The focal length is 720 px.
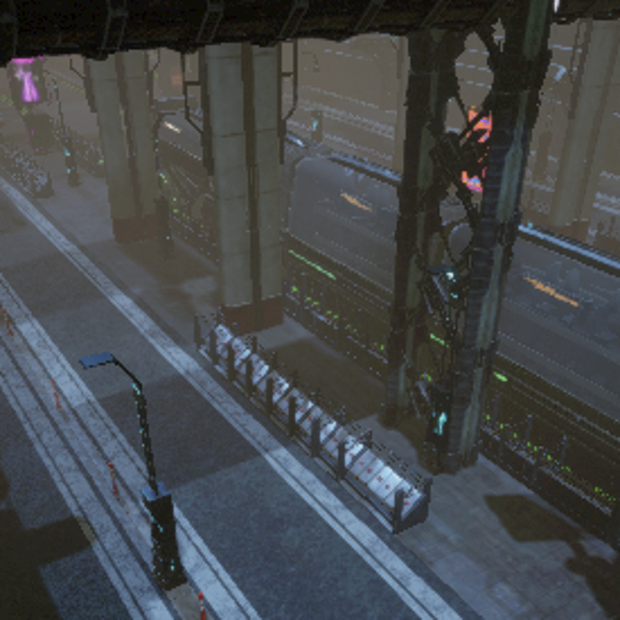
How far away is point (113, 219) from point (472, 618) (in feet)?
80.3

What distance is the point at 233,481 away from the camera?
1804cm

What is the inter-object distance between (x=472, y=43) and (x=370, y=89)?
11860 mm

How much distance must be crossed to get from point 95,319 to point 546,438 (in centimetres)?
1626

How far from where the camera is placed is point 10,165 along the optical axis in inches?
1675

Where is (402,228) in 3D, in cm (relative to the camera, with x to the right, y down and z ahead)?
(220, -177, 1789)

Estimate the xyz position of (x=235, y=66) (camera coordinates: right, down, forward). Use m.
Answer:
(-2.08, -6.53, 21.98)

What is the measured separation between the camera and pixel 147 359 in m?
23.9

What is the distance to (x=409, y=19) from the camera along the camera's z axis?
1271cm

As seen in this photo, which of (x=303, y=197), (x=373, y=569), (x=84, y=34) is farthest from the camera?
(x=303, y=197)

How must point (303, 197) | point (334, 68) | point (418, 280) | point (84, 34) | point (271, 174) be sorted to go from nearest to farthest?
point (84, 34) → point (418, 280) → point (271, 174) → point (303, 197) → point (334, 68)

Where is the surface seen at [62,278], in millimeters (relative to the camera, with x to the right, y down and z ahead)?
(-9986, -1028, 29914)

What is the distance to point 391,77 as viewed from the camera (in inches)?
2332

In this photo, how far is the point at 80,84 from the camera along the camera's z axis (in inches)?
2798

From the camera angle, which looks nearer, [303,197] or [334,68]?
[303,197]

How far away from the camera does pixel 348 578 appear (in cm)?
1497

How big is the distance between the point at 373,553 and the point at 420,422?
222 inches

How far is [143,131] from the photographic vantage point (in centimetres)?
3213

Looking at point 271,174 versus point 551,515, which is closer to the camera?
point 551,515

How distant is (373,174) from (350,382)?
703 cm

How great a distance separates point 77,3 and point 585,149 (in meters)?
25.9

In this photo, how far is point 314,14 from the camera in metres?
12.0

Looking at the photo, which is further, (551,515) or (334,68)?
(334,68)
